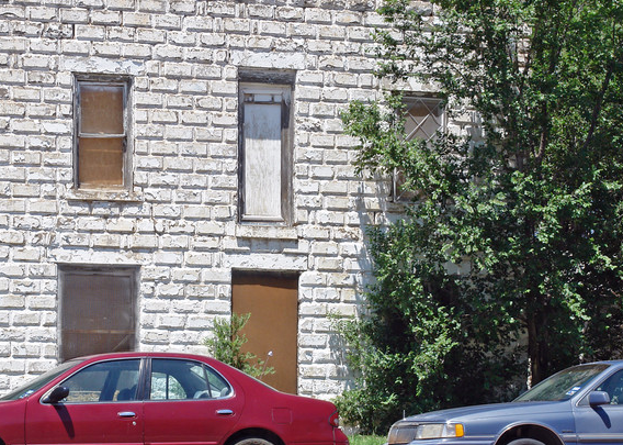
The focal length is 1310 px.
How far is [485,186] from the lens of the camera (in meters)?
19.3

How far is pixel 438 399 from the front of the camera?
2030cm

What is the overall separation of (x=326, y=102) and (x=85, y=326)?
16.8ft

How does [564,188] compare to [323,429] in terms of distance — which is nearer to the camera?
[323,429]

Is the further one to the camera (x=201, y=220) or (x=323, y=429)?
(x=201, y=220)

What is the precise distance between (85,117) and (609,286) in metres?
8.48

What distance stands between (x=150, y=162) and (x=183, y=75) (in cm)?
145

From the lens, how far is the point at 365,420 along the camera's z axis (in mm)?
20533

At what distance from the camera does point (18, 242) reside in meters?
19.6

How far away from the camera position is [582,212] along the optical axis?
61.7 ft

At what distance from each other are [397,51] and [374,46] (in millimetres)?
391

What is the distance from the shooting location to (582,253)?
19153 mm

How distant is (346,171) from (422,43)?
2363mm

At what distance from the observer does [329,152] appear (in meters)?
20.8

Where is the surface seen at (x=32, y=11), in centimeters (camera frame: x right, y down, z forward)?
(-422, -319, 1982)

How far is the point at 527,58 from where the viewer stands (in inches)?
787

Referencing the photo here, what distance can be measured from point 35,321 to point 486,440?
816 centimetres

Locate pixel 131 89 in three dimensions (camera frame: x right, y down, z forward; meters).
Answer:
(-2.78, -2.04, 20.19)

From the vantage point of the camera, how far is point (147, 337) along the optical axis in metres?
19.9

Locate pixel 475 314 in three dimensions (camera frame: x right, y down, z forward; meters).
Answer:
(2.49, 1.40, 20.00)

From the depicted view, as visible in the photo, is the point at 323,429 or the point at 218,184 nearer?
the point at 323,429
